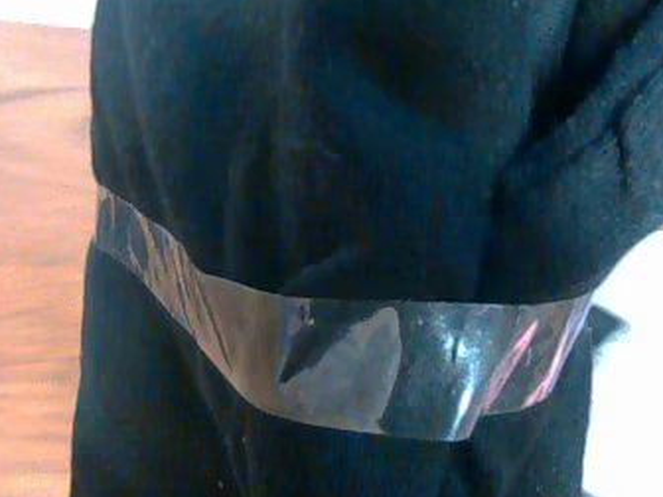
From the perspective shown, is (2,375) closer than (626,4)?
No

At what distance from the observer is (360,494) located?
0.238 ft

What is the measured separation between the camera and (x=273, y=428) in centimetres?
7.7

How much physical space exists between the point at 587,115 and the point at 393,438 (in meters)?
0.04

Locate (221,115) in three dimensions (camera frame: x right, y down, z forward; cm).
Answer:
(-1.5, -1.8, 8.8)

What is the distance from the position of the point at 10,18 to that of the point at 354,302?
1.634 feet

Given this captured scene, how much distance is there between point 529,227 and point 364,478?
1.33 inches

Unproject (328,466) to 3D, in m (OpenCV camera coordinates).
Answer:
(0.000, 0.025, 0.074)

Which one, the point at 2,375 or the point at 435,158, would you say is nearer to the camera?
the point at 435,158

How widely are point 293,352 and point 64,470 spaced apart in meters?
0.31

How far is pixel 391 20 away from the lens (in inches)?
2.70

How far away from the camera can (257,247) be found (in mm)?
83

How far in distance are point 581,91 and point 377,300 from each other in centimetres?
3.1

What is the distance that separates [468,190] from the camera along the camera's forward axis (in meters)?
0.07

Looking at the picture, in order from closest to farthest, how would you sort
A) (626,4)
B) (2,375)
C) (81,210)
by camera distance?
(626,4), (2,375), (81,210)

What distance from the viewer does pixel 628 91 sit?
0.219ft

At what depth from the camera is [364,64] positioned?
0.232 ft

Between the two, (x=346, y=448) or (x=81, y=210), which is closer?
(x=346, y=448)

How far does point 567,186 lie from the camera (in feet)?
0.22

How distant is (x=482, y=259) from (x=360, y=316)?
1.5cm

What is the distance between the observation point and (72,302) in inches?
15.05

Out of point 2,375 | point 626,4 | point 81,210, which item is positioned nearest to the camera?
point 626,4

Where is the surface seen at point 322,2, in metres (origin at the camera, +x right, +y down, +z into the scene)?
(-0.001, -0.028, 0.072)
